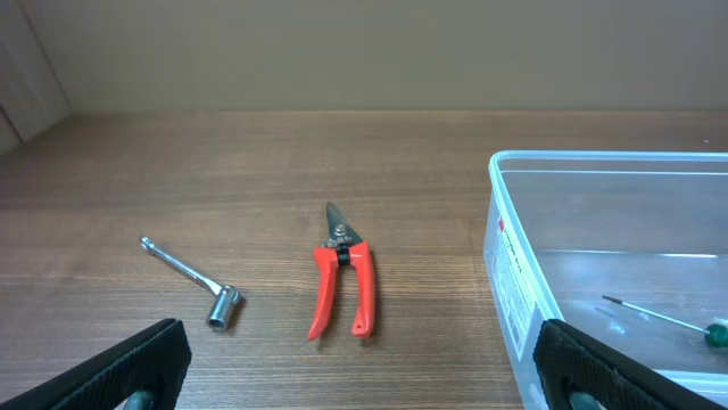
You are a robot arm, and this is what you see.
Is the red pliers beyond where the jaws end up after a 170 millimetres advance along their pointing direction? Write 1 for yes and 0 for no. 1
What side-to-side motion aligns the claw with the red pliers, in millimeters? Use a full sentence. The left-right offset of the red pliers with respect to the end effector is 19 millimetres to the left.
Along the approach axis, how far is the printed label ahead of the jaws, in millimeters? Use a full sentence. In the pointing direction, the distance still to close between the jaws and the printed label is 111 millimetres.
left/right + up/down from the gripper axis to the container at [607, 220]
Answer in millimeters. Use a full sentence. It's 206 millimetres to the right and 76 millimetres down in the gripper's frame.
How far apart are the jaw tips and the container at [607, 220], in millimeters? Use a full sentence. Right now, the container is 300 millimetres from the gripper tips.
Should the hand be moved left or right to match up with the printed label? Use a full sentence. From the hand's current position, the printed label is to the right.
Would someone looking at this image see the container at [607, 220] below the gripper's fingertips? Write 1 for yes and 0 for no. 0.
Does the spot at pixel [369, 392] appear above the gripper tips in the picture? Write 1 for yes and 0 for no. 0.
